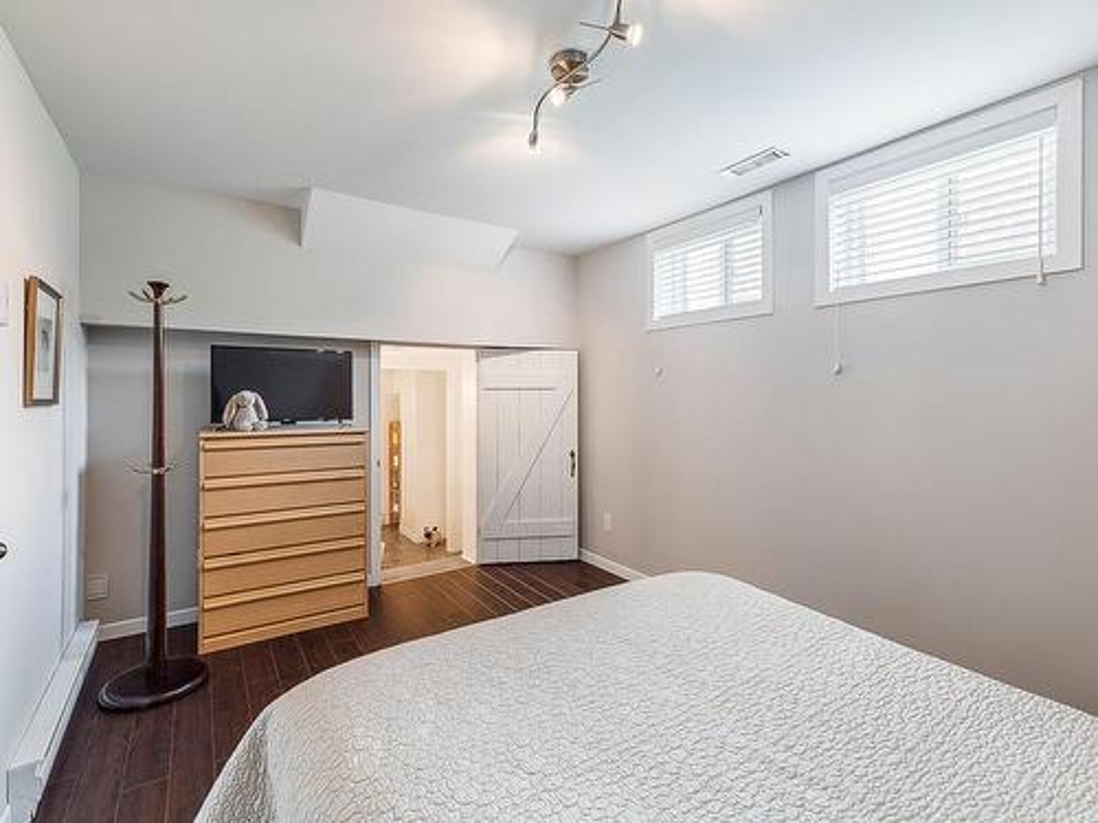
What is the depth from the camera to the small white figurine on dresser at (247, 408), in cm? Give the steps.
Edges: (222, 414), (268, 414)
Physical size parallel to the image plane ≈ 25.1 cm
Size in pixels = 268 − 222 = 46 px
Focal length ≈ 540 px
Distance from the camera = focal length × physical size / size in pixels = 540 × 25.1 / 46 = 294.7 cm
